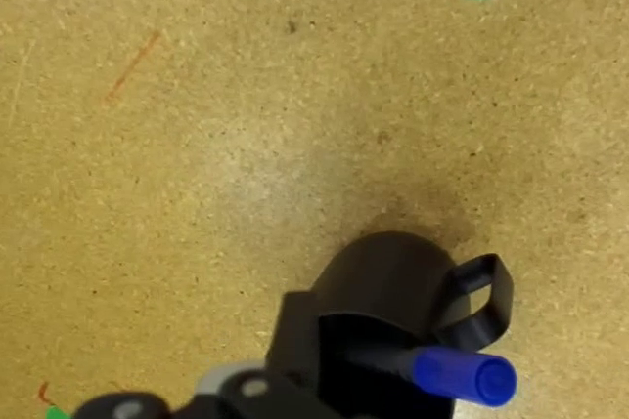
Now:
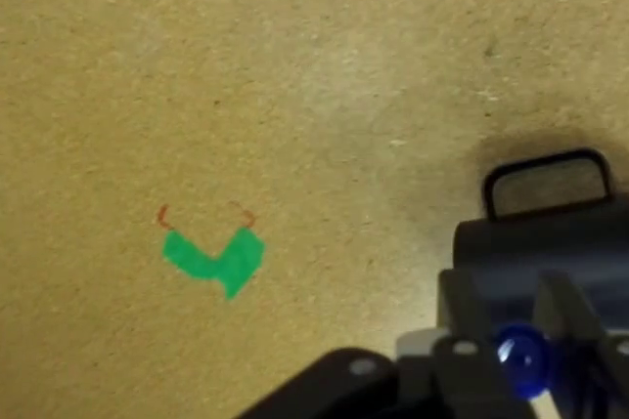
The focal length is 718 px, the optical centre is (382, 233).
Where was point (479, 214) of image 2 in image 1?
hidden
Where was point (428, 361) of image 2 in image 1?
on the gripper
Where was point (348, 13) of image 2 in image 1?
[212, 221]
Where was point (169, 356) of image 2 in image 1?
out of view
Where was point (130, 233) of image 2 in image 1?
[12, 407]
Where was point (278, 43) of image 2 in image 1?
[150, 243]
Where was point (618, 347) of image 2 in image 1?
on the gripper
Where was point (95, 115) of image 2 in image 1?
out of view
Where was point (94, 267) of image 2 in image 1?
out of view
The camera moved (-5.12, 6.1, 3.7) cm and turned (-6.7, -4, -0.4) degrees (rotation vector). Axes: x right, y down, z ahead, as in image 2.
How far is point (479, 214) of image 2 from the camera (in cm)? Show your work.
Same point in image 1: hidden, so can't triangulate
Estimated depth ≈ 41.3 cm
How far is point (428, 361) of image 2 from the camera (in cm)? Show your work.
Same point in image 1: it moves with the camera, so can't triangulate
Estimated depth ≈ 13.0 cm
